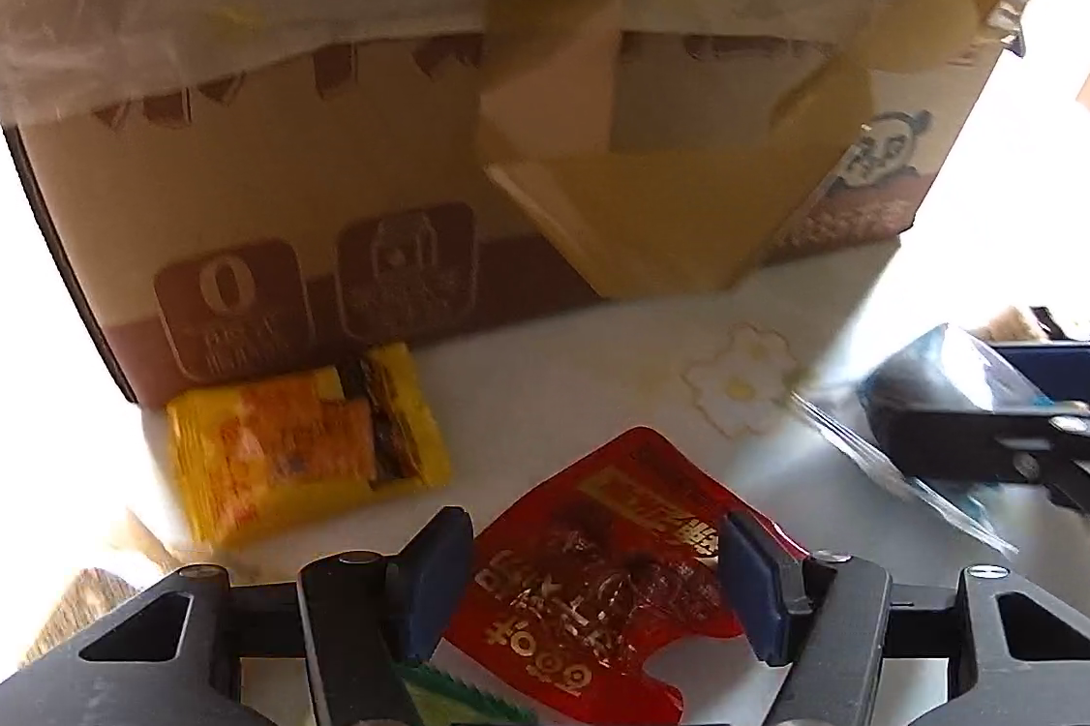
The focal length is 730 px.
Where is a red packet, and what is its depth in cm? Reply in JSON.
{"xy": [592, 571], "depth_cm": 14.5}
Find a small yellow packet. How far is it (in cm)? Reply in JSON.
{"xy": [296, 449], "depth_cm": 15.8}
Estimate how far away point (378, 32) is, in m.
0.118
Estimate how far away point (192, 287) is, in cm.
14.1
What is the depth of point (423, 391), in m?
0.184
